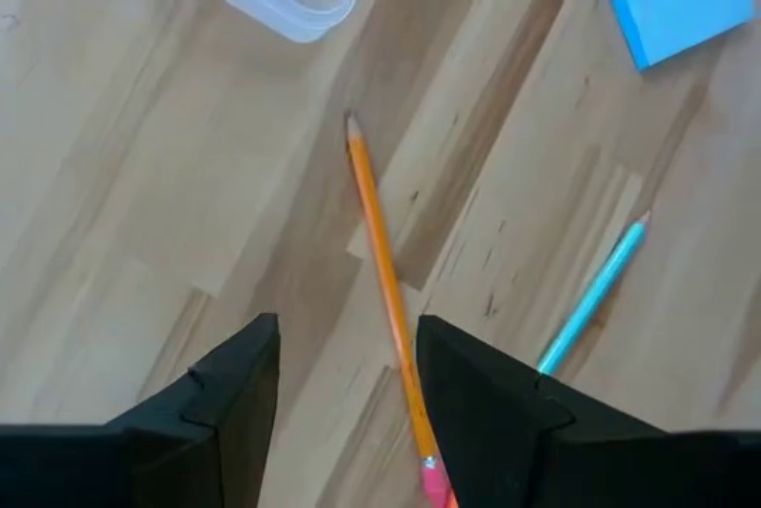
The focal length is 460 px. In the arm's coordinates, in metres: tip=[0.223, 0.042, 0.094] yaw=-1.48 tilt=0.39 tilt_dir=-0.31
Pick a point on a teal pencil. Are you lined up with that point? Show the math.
Teal pencil: pixel (629, 244)
Spot straight below the gripper: (298, 297)
Gap right in the picture ≈ 0.178 m
Gap up in the picture ≈ 0.027 m
Picture right, in the arm's axes = (cos(yaw), sin(yaw)) = (cos(-1.48), sin(-1.48)) = (0.091, -0.996)
Picture up, in the arm's axes = (-sin(yaw), cos(yaw)) = (0.996, 0.091)
Move = gap right · picture right + gap up · picture up = 0.178 · (0.091, -0.996) + 0.027 · (0.996, 0.091) = (0.043, -0.175) m
Goal = tip + move = (0.223, 0.042) + (0.043, -0.175) = (0.266, -0.133) m
Distance to move = √(0.043² + (-0.175)²) = 0.180 m
Lined up (within 0.02 m)? 0.180 ≥ 0.02, so no
